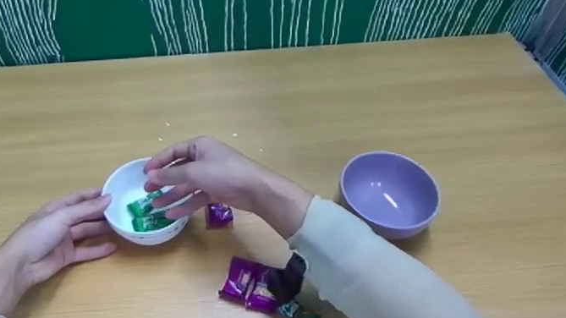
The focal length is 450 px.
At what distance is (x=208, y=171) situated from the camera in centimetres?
45.3

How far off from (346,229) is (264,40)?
1.600ft

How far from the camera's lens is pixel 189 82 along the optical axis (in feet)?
2.478

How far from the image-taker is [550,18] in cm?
88.4

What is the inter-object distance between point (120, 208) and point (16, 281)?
16.0 centimetres

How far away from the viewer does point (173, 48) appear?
78.8 centimetres

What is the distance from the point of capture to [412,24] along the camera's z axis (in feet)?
2.812

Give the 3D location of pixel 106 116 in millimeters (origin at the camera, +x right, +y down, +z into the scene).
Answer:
(-283, -68, 681)

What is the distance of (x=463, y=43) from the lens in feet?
2.887

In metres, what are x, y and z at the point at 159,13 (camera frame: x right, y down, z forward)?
(-0.210, -0.249, 0.731)

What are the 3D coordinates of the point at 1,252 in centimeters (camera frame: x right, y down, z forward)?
(-28.7, 9.7, 41.9)

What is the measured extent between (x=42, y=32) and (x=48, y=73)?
7.3cm

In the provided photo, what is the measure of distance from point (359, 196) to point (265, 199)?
0.168 m

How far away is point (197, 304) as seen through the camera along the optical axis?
50.8 centimetres

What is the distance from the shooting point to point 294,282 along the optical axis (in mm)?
451

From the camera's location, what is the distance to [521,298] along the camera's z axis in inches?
21.83

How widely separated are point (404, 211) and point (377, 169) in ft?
0.189
